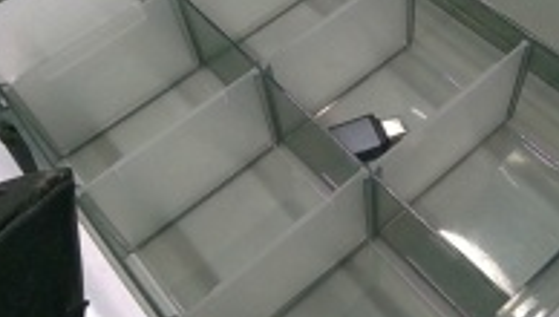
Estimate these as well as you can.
pixel 355,128 → pixel 332,200 length (cm) = 5.6
pixel 99,263 → pixel 188,283 length (cm) = 3.1
pixel 324,134 → pixel 327,226 length (cm) = 2.6
depth to pixel 327,226 (cm) = 16.8
depth to pixel 355,128 (cm) = 21.0
pixel 99,263 depth (from camera) (cm) = 20.6
sensor-to-pixel 298,231 distance (cm) = 15.9
